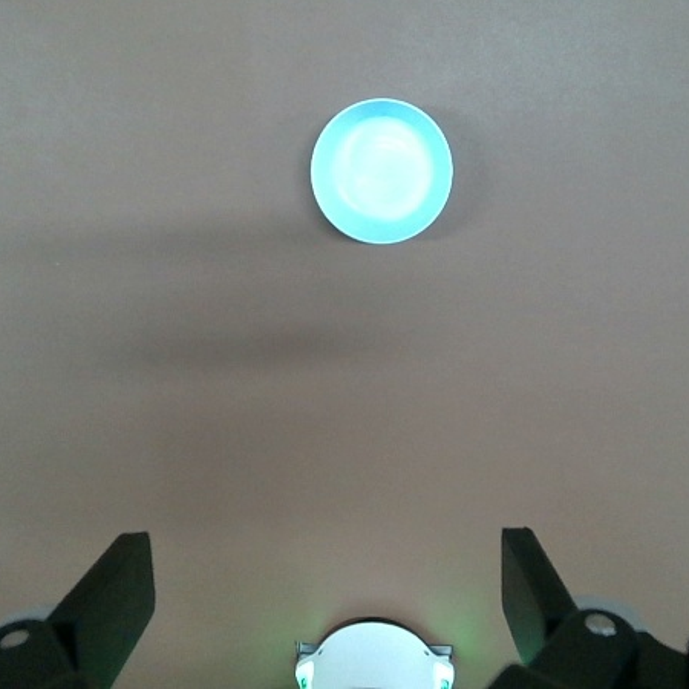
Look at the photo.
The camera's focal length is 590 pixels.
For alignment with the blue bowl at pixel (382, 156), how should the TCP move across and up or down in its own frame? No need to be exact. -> 1 in right, 6 in up
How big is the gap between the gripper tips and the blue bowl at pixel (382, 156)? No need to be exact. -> approximately 16 in
